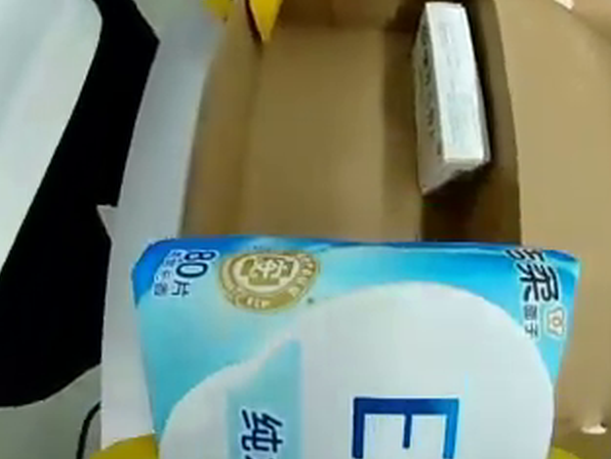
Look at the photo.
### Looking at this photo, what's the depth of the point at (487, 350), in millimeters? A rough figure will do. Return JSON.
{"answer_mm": 61}

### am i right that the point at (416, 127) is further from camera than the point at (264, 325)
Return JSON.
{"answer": true}

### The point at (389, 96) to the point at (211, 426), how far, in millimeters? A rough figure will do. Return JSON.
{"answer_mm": 274}

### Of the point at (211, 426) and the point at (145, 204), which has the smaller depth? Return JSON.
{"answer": "point at (211, 426)"}

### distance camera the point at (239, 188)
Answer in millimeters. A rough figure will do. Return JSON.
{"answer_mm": 271}

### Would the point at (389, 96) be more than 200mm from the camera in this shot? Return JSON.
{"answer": true}

